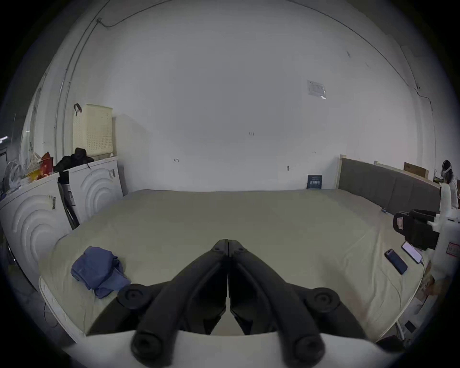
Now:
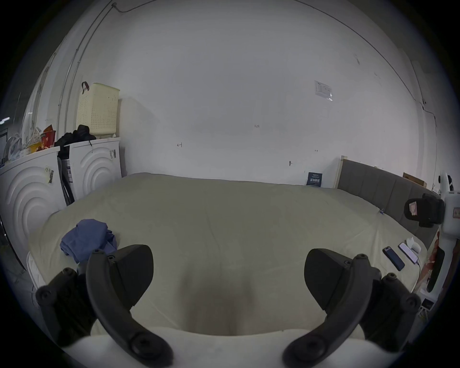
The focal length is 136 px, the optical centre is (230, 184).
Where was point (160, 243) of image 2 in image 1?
[163, 266]
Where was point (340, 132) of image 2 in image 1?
[337, 131]
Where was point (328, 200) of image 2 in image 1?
[329, 204]
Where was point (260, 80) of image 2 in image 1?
[251, 86]
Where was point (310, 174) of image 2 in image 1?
[309, 177]
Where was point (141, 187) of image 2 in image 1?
[142, 206]
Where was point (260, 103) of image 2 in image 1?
[252, 110]
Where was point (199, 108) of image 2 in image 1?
[193, 121]
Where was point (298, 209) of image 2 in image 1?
[298, 218]
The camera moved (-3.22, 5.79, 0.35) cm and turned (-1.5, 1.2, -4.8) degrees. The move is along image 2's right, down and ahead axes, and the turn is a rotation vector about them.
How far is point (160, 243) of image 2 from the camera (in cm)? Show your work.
In image 1: (163, 266)
Lens distortion: too large to triangulate
Estimated depth ≈ 35.7 cm
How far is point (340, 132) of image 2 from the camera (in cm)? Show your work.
In image 1: (337, 131)
Lens distortion: too large to triangulate
Estimated depth ≈ 104.2 cm
